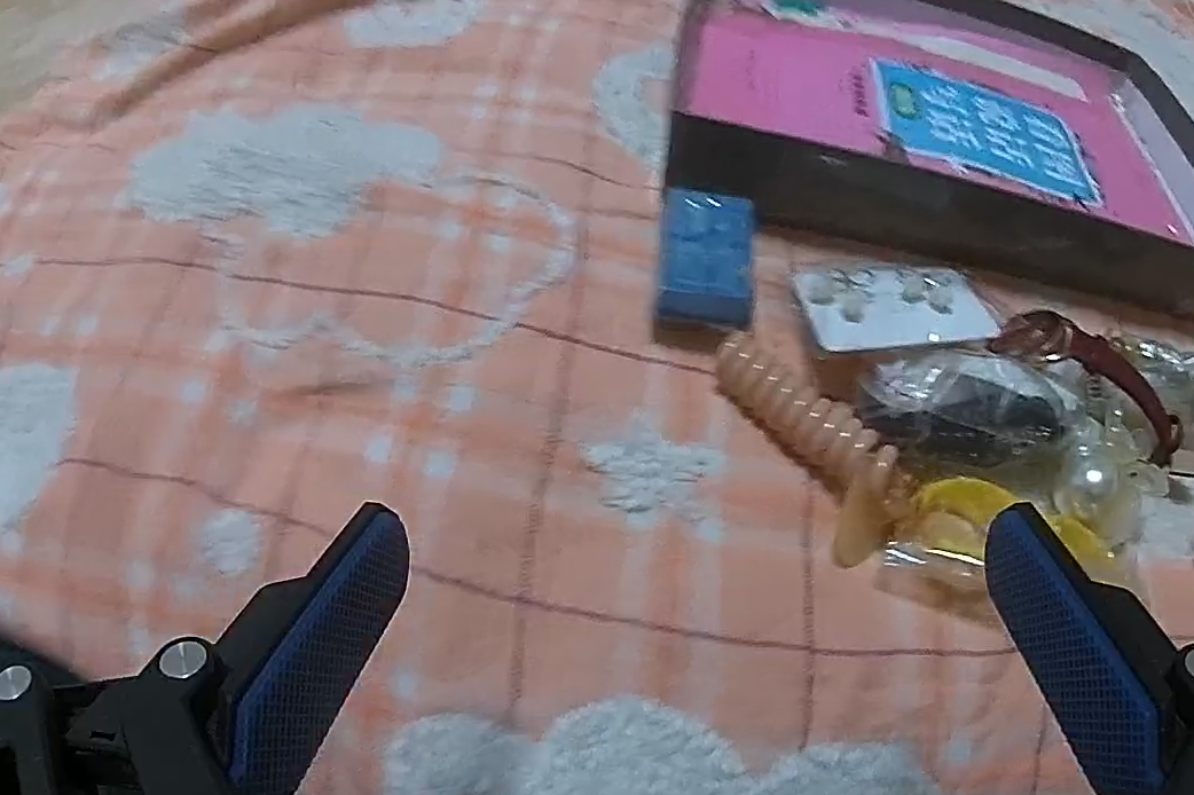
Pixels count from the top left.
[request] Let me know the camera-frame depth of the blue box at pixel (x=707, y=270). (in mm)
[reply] It's about 218 millimetres away.
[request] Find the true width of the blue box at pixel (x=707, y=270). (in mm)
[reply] It's about 29 millimetres across.
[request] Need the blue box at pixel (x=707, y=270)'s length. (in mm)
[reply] Estimated 44 millimetres.
